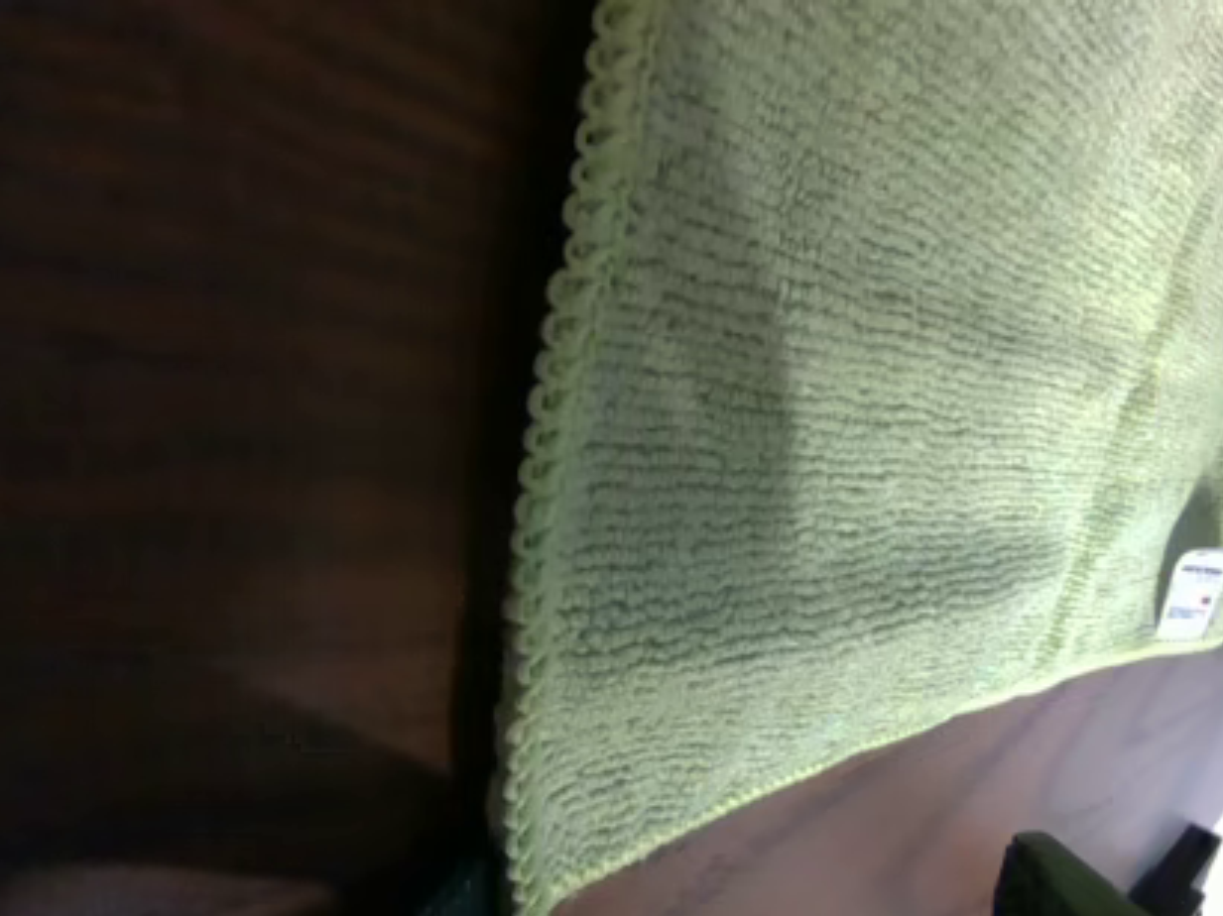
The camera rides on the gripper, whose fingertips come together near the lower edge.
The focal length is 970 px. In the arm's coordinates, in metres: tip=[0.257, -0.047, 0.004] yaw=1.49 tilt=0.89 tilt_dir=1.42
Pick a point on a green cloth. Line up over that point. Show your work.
Green cloth: at (947, 295)
Spot straight below the gripper: (613, 803)
Gap right in the picture ~ 0.063 m
Gap up in the picture ~ 0.043 m
Picture right, in the arm's axes = (cos(yaw), sin(yaw)) = (cos(1.49), sin(1.49)) = (0.081, 0.997)
Picture up, in the arm's axes = (-sin(yaw), cos(yaw)) = (-0.997, 0.081)
Move = gap right * picture right + gap up * picture up = 0.063 * (0.081, 0.997) + 0.043 * (-0.997, 0.081) = (-0.038, 0.066) m
Goal = tip + move = (0.257, -0.047) + (-0.038, 0.066) = (0.219, 0.019) m
Length of the move = sqrt((-0.038)**2 + 0.066**2) = 0.076 m
Lined up before moving (within 0.02 m)? 0.076 >= 0.02, so no
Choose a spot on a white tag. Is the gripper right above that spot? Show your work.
White tag: at (1203, 566)
Spot straight below the gripper: (613, 803)
Gap right in the picture ~ 0.218 m
Gap up in the picture ~ -0.066 m (as if seen from straight overhead; perspective puts the point's pixel above the landing spot)
Picture right, in the arm's axes = (cos(yaw), sin(yaw)) = (cos(1.49), sin(1.49)) = (0.081, 0.997)
Picture up, in the arm's axes = (-sin(yaw), cos(yaw)) = (-0.997, 0.081)
Move = gap right * picture right + gap up * picture up = 0.218 * (0.081, 0.997) + (-0.066) * (-0.997, 0.081) = (0.083, 0.212) m
Goal = tip + move = (0.257, -0.047) + (0.083, 0.212) = (0.340, 0.165) m
Length of the move = sqrt(0.083**2 + 0.212**2) = 0.228 m
Lined up (within 0.02 m)? 0.228 >= 0.02, so no
